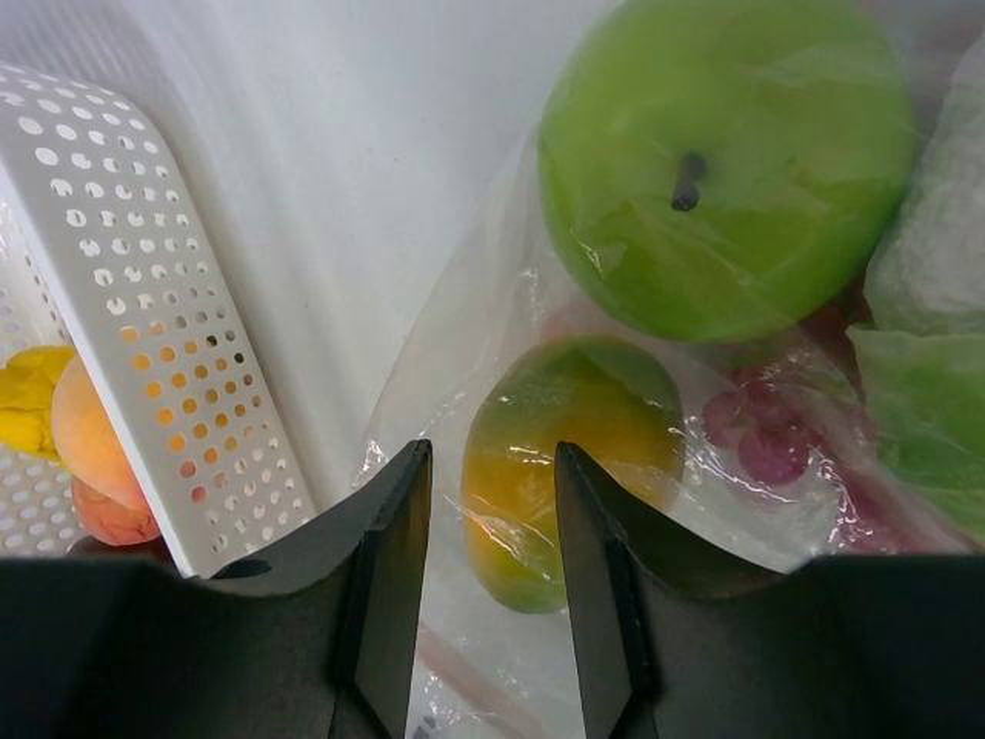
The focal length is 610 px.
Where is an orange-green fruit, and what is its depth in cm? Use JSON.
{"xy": [596, 393], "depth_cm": 16.1}
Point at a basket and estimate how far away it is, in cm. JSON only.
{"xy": [108, 260], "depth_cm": 22.8}
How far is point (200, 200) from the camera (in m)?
0.283
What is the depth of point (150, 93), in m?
0.276
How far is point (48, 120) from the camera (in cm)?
22.2
